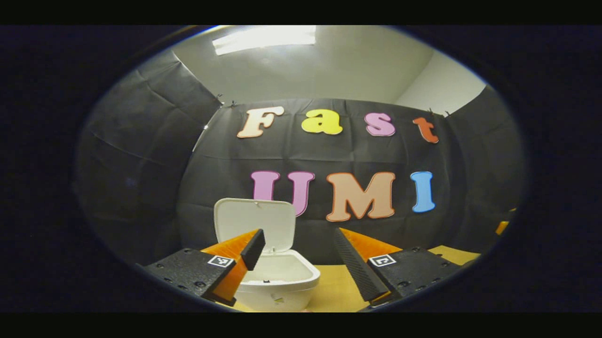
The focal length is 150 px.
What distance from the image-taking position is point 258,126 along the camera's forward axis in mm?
893

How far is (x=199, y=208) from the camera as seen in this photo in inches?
26.39

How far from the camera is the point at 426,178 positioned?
0.61m

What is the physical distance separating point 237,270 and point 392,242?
0.78 meters

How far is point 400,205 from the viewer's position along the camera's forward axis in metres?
0.60

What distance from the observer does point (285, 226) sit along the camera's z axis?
33.8 centimetres

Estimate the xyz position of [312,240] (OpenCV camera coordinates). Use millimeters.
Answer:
(54, 387, 652)

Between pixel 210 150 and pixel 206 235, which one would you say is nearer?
pixel 206 235

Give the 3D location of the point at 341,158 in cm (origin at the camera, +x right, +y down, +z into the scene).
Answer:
(20.8, -6.8, 73.6)

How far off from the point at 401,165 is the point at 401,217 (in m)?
0.32

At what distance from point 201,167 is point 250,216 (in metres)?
0.67

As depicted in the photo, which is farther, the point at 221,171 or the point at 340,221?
the point at 221,171

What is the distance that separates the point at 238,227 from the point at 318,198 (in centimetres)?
44.4

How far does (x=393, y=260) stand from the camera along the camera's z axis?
62 mm

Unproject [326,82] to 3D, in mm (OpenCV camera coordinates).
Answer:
(412, -1612, 1967)

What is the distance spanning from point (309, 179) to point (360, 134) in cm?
44.4

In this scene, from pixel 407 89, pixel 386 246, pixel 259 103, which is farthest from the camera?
pixel 407 89

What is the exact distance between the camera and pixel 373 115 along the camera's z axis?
850mm

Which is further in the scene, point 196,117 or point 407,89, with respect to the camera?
point 407,89

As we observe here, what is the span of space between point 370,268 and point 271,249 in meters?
0.33

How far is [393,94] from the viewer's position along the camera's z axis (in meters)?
1.91

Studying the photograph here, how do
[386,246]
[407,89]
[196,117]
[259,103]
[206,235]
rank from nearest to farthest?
[386,246], [206,235], [196,117], [259,103], [407,89]

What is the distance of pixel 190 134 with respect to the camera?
0.73 meters
